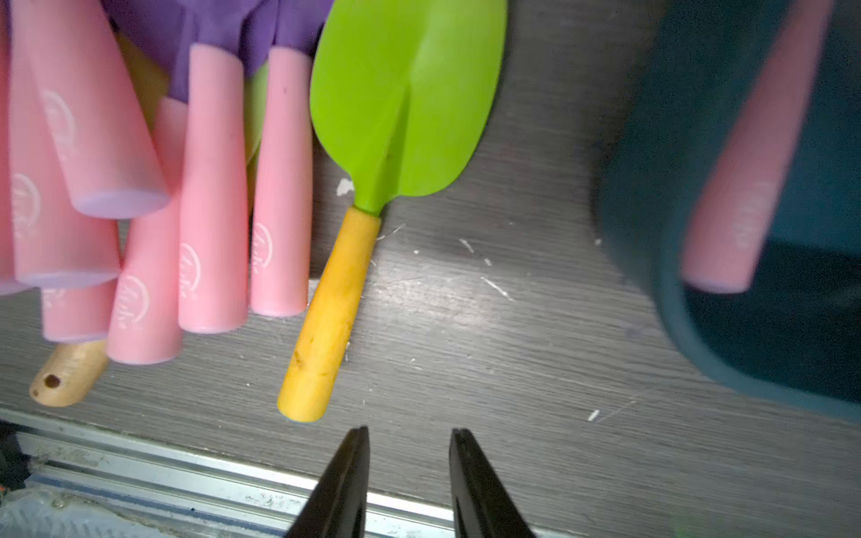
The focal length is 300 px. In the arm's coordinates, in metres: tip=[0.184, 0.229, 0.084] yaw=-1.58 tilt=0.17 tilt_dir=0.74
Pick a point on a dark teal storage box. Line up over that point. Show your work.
Dark teal storage box: pixel (751, 353)
Where the gripper would land: (434, 321)
Offset right in the image ≈ 0.108 m
Offset up in the image ≈ 0.023 m, ignoring height (the point only appears below the landing spot because of the viewpoint)
Image right, in the arm's axes = (cos(yaw), sin(yaw)) = (cos(-1.58), sin(-1.58)) = (-0.009, -1.000)
Image up, in the arm's axes = (-sin(yaw), cos(yaw)) = (1.000, -0.009)
Move = offset right × image right + offset up × image up = 0.108 × (-0.009, -1.000) + 0.023 × (1.000, -0.009) = (0.022, -0.108) m
New position = tip + move = (0.184, 0.229) + (0.022, -0.108) = (0.206, 0.121) m
Distance to move = √(0.022² + (-0.108)²) = 0.110 m
Already lined up (within 0.02 m)? 0.110 ≥ 0.02, so no
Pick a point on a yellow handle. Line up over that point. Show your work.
Yellow handle: pixel (324, 337)
Where the gripper would land: (434, 321)
Offset right in the image ≈ -0.049 m
Offset up in the image ≈ 0.007 m, ignoring height (the point only appears below the landing spot because of the viewpoint)
Image right, in the arm's axes = (cos(yaw), sin(yaw)) = (cos(-1.58), sin(-1.58)) = (-0.009, -1.000)
Image up, in the arm's axes = (-sin(yaw), cos(yaw)) = (1.000, -0.009)
Move = offset right × image right + offset up × image up = -0.049 × (-0.009, -1.000) + 0.007 × (1.000, -0.009) = (0.007, 0.049) m
New position = tip + move = (0.184, 0.229) + (0.007, 0.049) = (0.191, 0.278) m
Distance to move = √(0.007² + 0.049²) = 0.049 m
Already lined up (within 0.02 m)? 0.049 ≥ 0.02, so no
